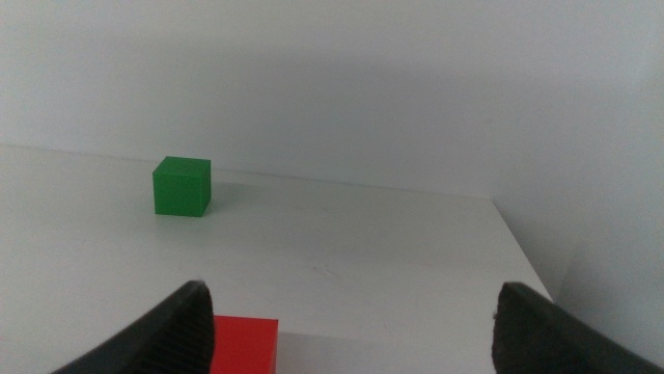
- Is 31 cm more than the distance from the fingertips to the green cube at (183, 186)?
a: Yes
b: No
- b
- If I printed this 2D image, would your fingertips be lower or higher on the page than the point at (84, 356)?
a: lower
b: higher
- b
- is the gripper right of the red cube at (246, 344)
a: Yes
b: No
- a
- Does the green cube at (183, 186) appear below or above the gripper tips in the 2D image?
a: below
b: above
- b
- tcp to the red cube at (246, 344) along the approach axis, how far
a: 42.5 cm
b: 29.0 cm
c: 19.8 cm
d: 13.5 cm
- d
